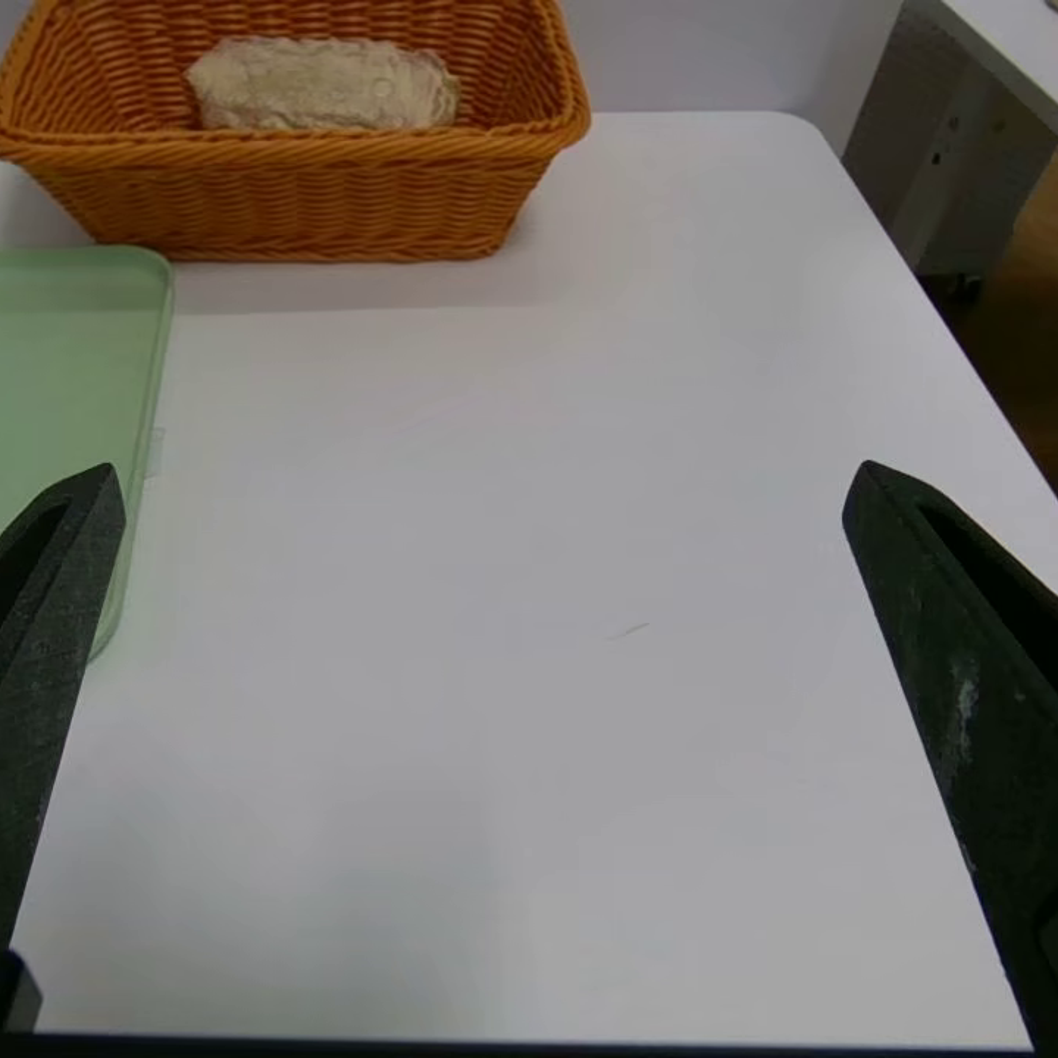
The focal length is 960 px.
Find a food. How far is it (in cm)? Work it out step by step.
Pixel: (324, 81)
Opposite edges: (187, 81), (460, 88)
Size in the image = √((460 - 187)² + (88 - 81)²) = 273 px
Actual size ≈ 15.7 cm
Distance = focal length · actual size / size in the image = 960 · 15.7 / 273 = 55.2 cm
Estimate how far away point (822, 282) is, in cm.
51.7
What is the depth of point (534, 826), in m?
0.321
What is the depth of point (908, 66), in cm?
97.7
